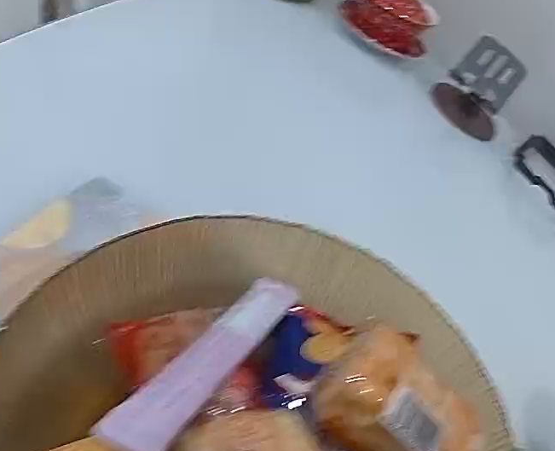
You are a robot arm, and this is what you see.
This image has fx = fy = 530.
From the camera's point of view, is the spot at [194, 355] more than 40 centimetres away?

no

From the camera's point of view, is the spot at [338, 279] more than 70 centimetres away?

no

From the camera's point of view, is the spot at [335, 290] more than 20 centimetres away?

yes

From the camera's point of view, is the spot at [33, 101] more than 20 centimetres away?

yes

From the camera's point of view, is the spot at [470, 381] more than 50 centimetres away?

no

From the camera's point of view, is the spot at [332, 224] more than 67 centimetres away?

no

